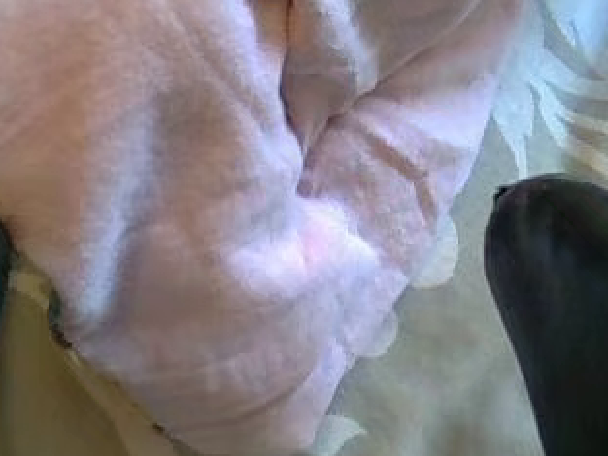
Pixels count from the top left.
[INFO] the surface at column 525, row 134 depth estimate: 15.5 cm
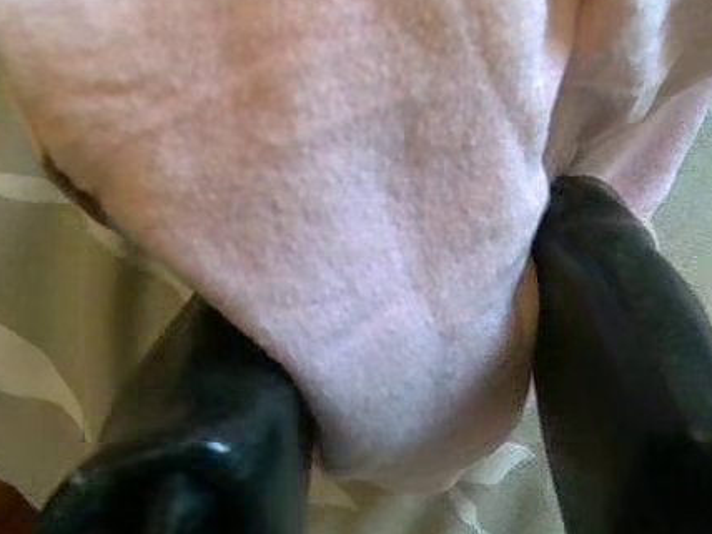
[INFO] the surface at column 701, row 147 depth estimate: 12.0 cm
